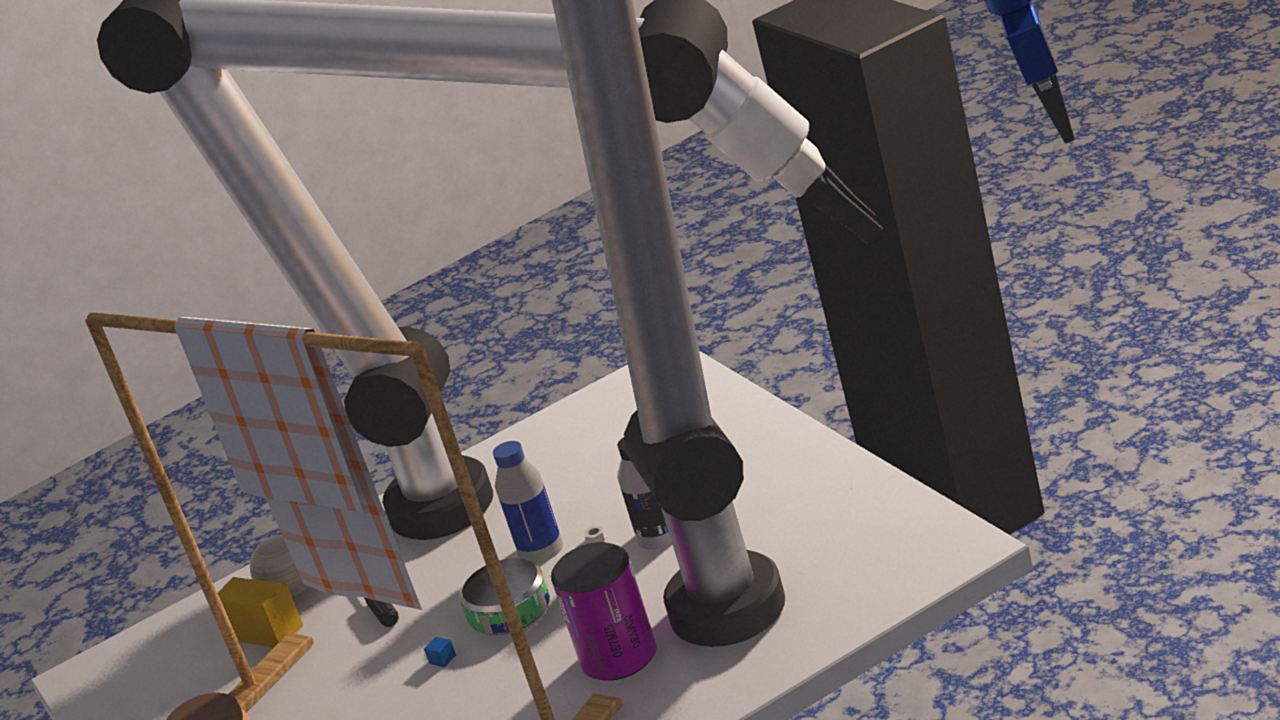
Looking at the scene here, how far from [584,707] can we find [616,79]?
0.58 meters

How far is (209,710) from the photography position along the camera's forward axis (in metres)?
1.98

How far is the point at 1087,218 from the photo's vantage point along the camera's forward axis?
449.4 cm

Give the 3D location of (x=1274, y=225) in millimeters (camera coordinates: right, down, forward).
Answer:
(1236, -262, 4276)

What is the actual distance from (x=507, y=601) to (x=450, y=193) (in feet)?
10.68

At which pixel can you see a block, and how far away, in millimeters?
[259,610], 2188 millimeters

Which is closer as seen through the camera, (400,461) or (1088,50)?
(400,461)

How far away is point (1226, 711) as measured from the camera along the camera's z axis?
313.3 centimetres

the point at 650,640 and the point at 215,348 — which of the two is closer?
the point at 215,348

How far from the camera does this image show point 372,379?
87.67 inches

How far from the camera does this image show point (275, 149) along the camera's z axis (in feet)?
7.09

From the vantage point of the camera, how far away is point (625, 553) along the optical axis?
78.80 inches

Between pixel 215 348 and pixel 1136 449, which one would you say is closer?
pixel 215 348

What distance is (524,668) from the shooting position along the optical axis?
188.4 centimetres

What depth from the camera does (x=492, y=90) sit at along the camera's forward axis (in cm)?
502.0

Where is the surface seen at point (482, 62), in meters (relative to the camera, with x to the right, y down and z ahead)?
(-0.145, -0.274, 2.022)

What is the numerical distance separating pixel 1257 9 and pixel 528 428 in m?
3.25

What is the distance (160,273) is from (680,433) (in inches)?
116.67
